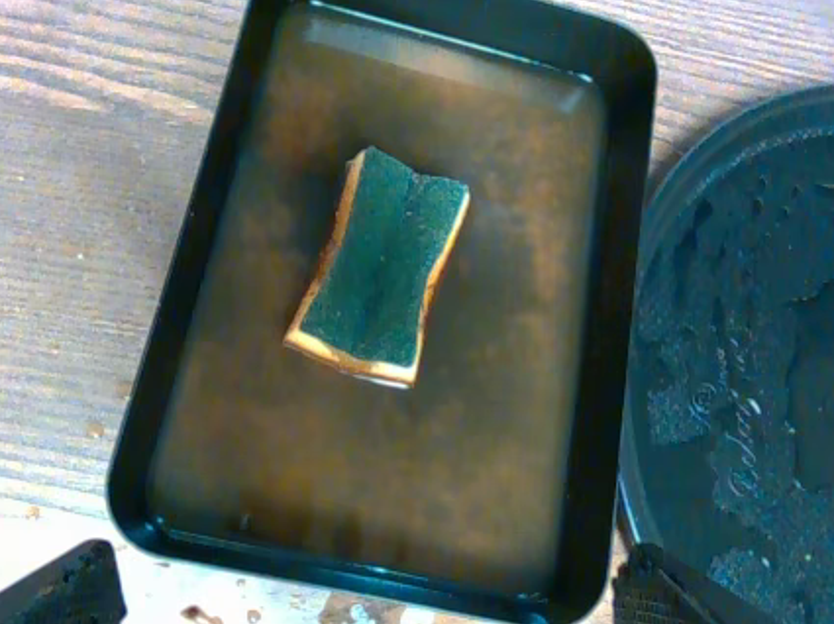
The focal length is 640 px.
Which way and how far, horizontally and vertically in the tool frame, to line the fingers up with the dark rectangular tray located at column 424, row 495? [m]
right: 0.023 m; down: 0.103 m
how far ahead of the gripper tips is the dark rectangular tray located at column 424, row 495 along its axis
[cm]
14.7 cm
